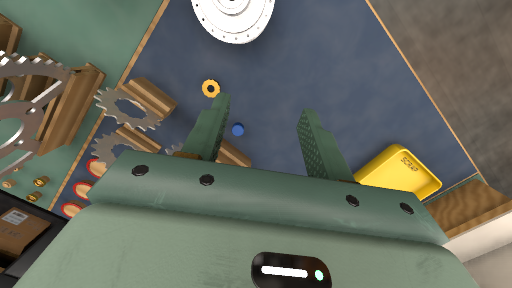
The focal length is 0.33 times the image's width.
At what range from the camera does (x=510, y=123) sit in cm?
120.5

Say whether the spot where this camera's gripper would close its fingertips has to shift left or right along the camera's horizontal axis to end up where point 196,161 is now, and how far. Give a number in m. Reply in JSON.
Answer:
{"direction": "left", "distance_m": 0.029}

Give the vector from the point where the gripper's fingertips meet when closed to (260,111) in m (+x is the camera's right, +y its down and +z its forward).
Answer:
(-0.001, -0.024, 0.135)

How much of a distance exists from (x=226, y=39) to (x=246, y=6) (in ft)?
0.127

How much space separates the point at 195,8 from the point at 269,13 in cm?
7.2

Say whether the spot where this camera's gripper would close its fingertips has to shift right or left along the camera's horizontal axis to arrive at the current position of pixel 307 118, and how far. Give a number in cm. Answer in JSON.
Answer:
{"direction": "right", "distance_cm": 3.0}

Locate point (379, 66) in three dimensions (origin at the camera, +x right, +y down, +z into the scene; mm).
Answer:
(170, -107, 256)

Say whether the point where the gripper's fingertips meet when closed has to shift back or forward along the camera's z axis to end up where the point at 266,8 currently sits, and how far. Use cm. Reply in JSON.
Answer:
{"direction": "forward", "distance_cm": 3.0}

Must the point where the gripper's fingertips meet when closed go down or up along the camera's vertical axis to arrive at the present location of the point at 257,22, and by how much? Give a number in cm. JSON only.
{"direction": "up", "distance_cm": 9.5}

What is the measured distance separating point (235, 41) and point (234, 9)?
32mm

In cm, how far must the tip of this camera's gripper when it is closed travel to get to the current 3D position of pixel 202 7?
11.8

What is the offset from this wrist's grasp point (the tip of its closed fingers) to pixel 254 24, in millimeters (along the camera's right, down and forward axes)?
(-9, -91, 31)

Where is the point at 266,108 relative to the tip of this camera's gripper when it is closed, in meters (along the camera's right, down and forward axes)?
(0.008, -0.028, 0.133)

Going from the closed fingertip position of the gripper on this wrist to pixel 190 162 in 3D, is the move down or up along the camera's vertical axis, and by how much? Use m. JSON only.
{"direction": "down", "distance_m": 0.033}

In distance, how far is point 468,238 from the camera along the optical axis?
313 mm

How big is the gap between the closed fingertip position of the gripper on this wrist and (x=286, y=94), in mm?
137

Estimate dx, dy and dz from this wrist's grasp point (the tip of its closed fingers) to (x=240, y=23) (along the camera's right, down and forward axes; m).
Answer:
(-0.022, -0.090, 0.028)

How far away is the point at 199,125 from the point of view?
103 millimetres

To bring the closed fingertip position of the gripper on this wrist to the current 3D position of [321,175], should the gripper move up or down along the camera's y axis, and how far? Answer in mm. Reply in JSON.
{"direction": "down", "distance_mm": 43}

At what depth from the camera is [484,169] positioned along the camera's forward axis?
1373 mm
